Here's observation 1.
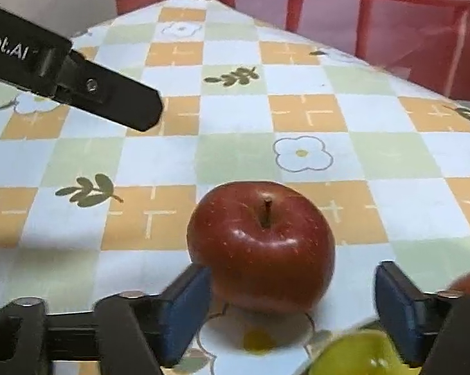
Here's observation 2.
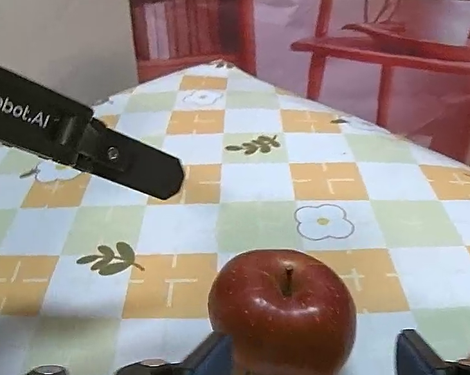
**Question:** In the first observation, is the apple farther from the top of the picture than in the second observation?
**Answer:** no

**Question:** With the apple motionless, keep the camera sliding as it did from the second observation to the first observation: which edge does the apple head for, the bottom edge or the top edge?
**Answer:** the top edge

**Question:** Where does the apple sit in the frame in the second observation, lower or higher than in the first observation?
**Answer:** lower

